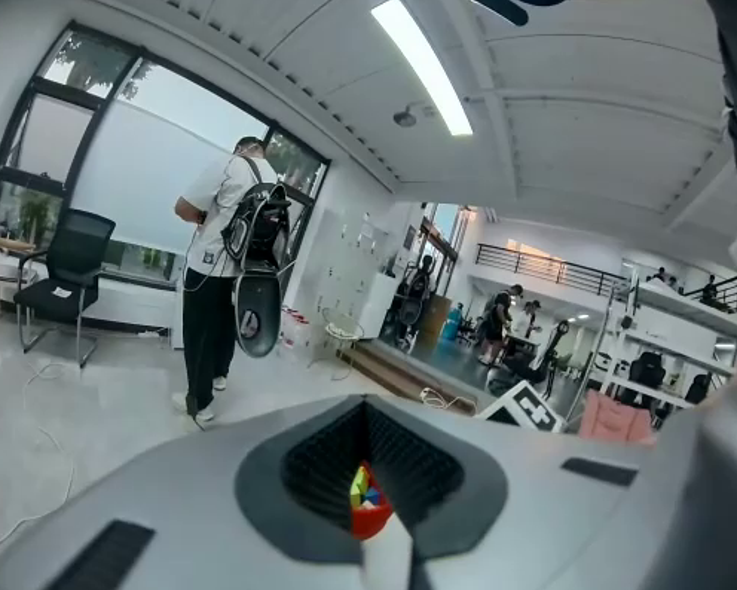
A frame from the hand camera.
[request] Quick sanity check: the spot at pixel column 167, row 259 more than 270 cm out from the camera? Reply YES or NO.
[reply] NO
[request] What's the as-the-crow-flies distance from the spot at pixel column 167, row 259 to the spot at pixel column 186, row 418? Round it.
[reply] 160 cm
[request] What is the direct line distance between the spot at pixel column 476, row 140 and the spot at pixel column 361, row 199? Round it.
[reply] 169 cm
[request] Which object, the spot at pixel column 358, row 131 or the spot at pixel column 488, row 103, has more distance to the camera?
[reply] the spot at pixel column 358, row 131
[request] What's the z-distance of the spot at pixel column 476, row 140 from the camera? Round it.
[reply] 187 cm
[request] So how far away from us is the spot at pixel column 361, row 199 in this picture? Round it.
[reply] 305 cm
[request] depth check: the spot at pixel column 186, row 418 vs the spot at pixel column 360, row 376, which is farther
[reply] the spot at pixel column 360, row 376
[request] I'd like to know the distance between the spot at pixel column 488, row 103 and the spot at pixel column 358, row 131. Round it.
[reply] 163 cm
